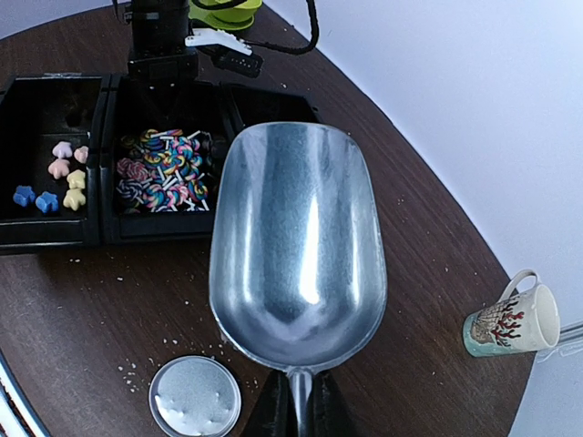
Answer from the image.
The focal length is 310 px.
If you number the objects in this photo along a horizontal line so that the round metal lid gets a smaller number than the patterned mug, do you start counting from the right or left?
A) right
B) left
B)
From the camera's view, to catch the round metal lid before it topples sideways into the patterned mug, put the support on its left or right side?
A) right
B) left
A)
